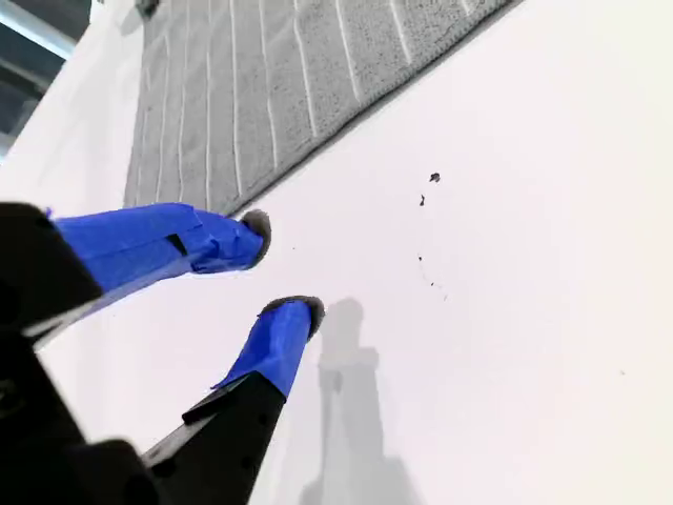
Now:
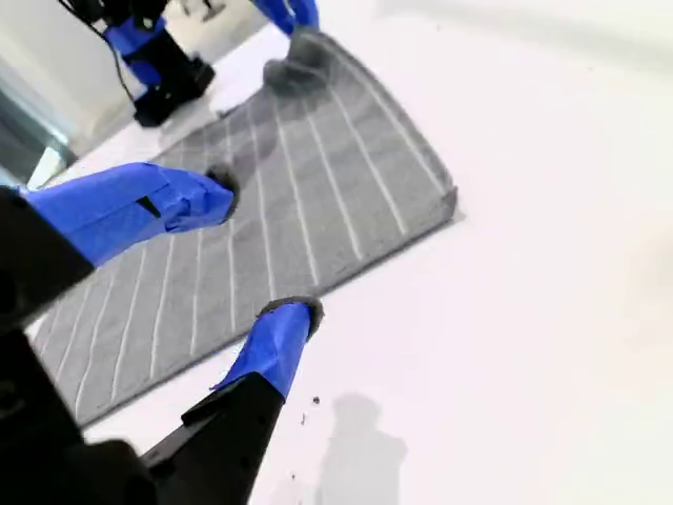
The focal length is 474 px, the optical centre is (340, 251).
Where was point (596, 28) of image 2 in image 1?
out of view
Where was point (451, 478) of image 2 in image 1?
[632, 255]
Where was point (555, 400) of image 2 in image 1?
out of view
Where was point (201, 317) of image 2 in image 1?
[280, 130]
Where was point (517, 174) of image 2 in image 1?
out of view
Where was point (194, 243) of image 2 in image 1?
[258, 53]
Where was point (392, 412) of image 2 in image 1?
[535, 191]
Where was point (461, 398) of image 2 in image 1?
[640, 155]
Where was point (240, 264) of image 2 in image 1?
[314, 62]
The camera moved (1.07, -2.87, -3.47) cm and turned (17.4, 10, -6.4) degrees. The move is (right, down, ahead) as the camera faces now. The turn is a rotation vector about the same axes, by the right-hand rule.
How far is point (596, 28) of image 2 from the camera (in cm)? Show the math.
In image 1: out of view, so can't triangulate
Estimated depth ≈ 25.3 cm
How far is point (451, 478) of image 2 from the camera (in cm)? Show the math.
In image 1: (632, 255)
Lens distortion: small
Corrected for the turn = (632, 255) rotated by (-17.4, -10, 6.4) degrees = (531, 425)
Shift in x = 531 - 451 = 80 px
Pixels from centre = 531 - 340 = 191 px
Depth = (focal length * move right - pixels from centre * move ahead) / shift = (474 * 1.07 - 191 * (-3.47)) / 80 = (507.18 - (-662.77)) / 80 = 1169.95 / 80 = 14.6 cm
